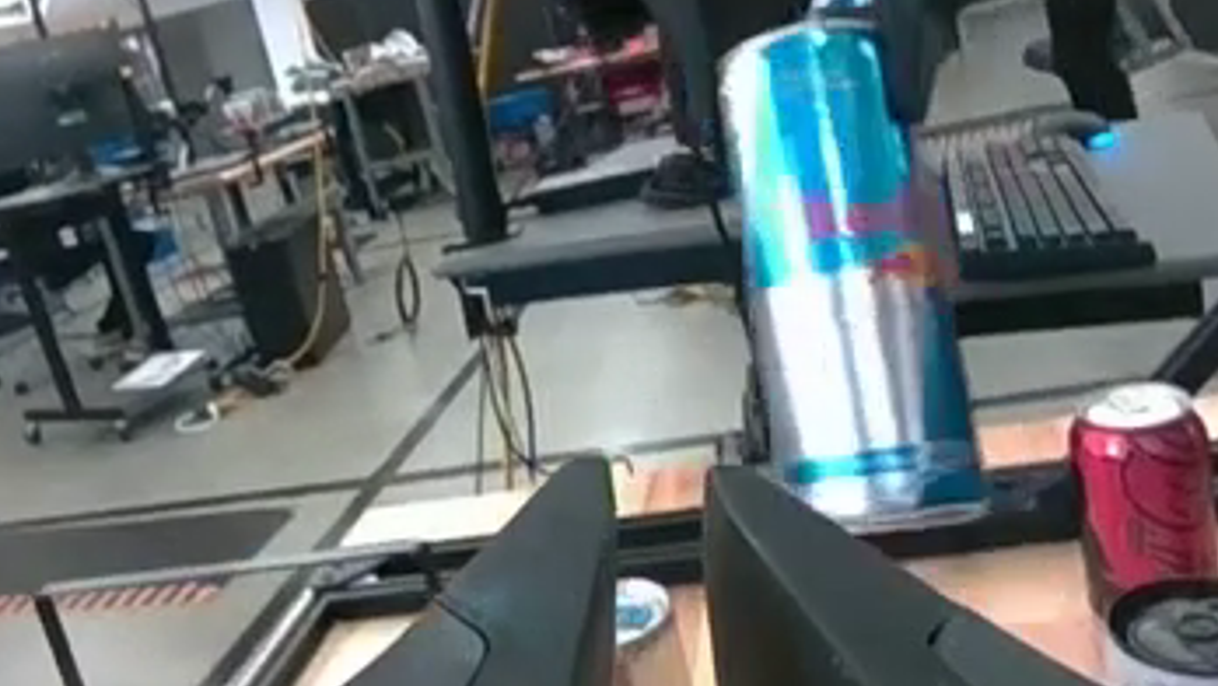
Is the breadth of the blue-tabbed can at pixel (845, 208) smaller than 4 inches?
(1) Yes
(2) No
(1)
Can you tell how far the blue-tabbed can at pixel (845, 208) is from the camera?
(1) 11.8 inches
(2) 54.9 inches
(3) 5.5 inches
(4) 25.5 inches
(1)
What's the overall length of the blue-tabbed can at pixel (845, 208)?
(1) 18.2 inches
(2) 9.7 inches
(3) 5.2 inches
(4) 2.8 inches
(3)
distance the blue-tabbed can at pixel (845, 208) and the red dented cola can at pixel (1142, 453)
(1) 13.8 inches
(2) 28.0 inches
(3) 57.0 inches
(1)
